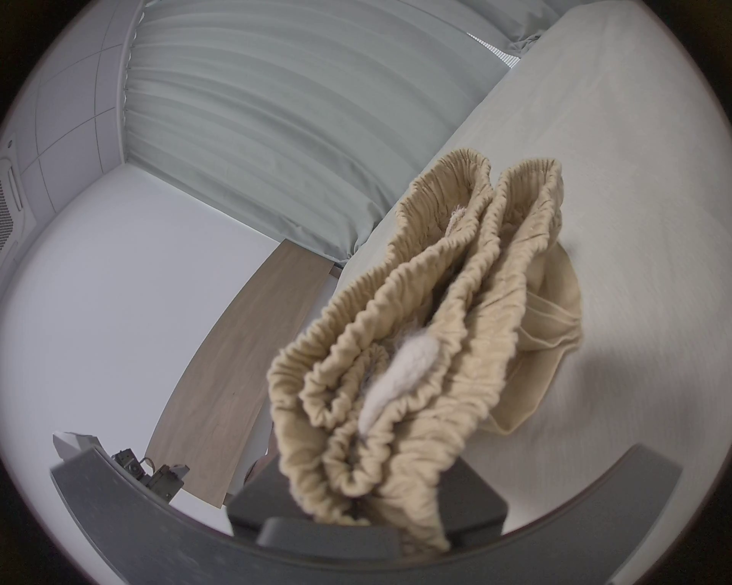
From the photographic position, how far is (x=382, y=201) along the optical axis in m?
0.996

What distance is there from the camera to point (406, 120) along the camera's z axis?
0.671 m

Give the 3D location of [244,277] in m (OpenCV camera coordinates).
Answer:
(-0.731, -0.100, 1.084)

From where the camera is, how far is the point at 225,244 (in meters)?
1.125

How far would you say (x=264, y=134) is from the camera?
0.799m

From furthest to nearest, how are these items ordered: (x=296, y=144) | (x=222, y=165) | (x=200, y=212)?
(x=200, y=212) > (x=222, y=165) > (x=296, y=144)

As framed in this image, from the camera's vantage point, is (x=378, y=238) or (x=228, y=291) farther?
(x=228, y=291)

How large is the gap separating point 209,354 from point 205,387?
0.515 feet

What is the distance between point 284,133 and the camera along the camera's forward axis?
0.798 m

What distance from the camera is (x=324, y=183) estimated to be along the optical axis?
0.972 metres

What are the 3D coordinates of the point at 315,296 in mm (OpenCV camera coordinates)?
(-298, 16, 1166)

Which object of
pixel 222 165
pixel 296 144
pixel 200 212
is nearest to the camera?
pixel 296 144

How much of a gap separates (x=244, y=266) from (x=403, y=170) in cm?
106.9

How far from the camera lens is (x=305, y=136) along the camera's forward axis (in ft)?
2.693

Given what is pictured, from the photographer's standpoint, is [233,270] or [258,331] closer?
[258,331]

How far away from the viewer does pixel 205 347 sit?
29.94 inches

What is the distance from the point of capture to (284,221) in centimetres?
122.0

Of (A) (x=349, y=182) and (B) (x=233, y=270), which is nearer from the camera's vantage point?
(A) (x=349, y=182)

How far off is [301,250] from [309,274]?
20.1 centimetres

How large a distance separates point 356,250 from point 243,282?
72.3 centimetres

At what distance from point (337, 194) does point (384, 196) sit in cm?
25.1

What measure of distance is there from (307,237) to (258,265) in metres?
0.369

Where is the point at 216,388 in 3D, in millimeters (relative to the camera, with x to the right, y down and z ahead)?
(-655, 419, 697)
